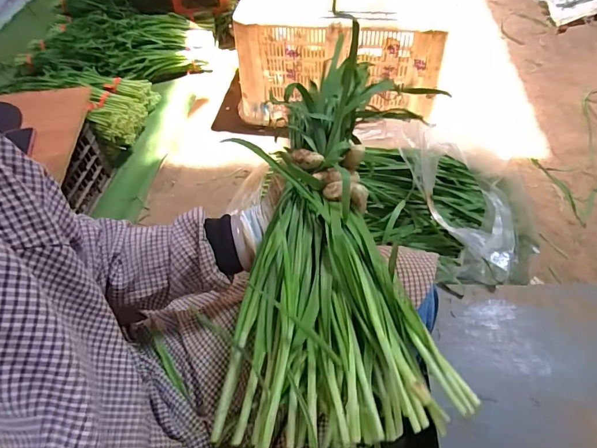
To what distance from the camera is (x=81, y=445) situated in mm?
242

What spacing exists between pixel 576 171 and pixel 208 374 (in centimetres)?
110.2

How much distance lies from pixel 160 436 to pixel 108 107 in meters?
0.924

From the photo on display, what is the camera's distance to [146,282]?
16.29 inches

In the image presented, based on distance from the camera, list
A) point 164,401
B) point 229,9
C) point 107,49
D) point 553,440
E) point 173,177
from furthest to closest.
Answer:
point 229,9, point 107,49, point 173,177, point 553,440, point 164,401

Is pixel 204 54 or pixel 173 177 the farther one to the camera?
pixel 204 54

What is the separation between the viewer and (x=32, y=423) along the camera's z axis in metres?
0.230

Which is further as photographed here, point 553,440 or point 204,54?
point 204,54

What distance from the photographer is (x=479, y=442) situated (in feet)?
1.705

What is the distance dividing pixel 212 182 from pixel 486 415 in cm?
86.9

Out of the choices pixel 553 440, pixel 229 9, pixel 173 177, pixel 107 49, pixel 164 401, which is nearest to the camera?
pixel 164 401

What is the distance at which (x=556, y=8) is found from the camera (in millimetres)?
1380

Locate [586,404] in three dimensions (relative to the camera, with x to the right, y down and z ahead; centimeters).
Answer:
(37.6, 23.6, 53.3)

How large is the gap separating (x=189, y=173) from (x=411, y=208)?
27.08 inches

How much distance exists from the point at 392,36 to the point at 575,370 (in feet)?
2.648

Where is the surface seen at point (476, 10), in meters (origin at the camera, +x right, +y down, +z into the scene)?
(0.605, -0.727, 1.345)

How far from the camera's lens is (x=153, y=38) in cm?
132.3

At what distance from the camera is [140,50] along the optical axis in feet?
4.246

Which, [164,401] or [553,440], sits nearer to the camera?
[164,401]

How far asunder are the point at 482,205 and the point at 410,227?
13.8 cm

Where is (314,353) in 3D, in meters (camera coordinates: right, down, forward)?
(0.013, 0.110, 0.339)

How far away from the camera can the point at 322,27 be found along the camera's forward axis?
1.005 metres

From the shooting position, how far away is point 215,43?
1411mm
